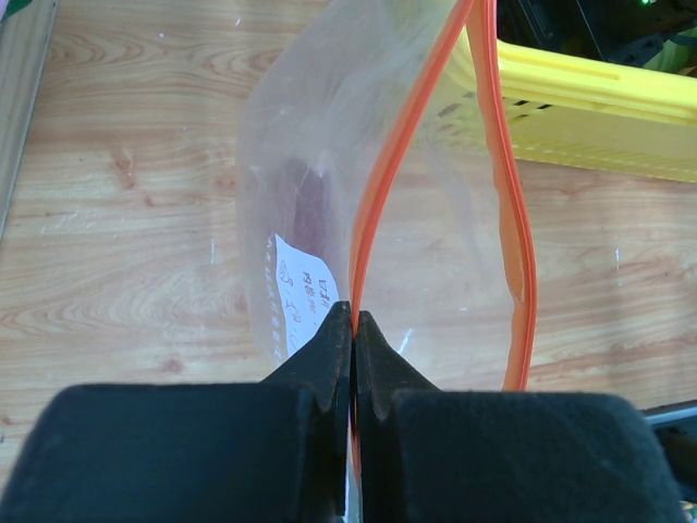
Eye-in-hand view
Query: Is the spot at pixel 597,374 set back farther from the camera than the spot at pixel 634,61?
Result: Yep.
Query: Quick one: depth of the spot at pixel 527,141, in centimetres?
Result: That's 32.8 cm.
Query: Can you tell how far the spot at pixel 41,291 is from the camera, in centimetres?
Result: Estimated at 34.1 cm.
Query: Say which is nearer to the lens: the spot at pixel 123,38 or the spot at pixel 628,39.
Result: That's the spot at pixel 628,39.
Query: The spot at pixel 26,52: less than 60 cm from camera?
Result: Yep.
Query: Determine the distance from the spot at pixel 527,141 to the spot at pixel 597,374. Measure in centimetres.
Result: They're about 28.9 cm apart.
